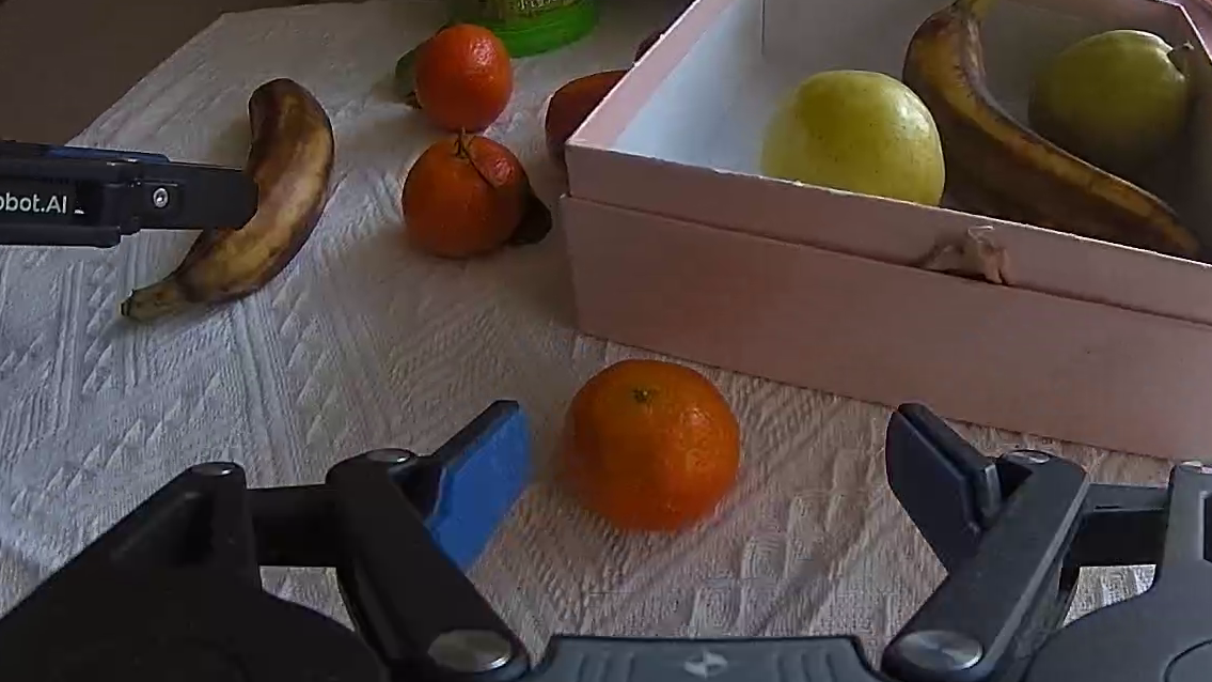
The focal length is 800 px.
Suppose the yellow-green apple is to be moved into the tangerine at (650,442)'s column of the photo. Is the needed shift toward the right?

No

If the tangerine at (650,442) got shoved away from the yellow-green apple, would it move to the right from the camera's view?

No

Reading the photo as a north-up map, which of the green pear or the tangerine at (650,442) would you reach first when walking in from its southern edge?

The tangerine

With the gripper at the image centre, which of its sides is more likely to bump the green pear, right or left?

Right

If the tangerine at (650,442) and the green pear were slid sideways until both sat on one line of sight from the camera, which would be hidden behind the other, the green pear or the tangerine at (650,442)?

The green pear

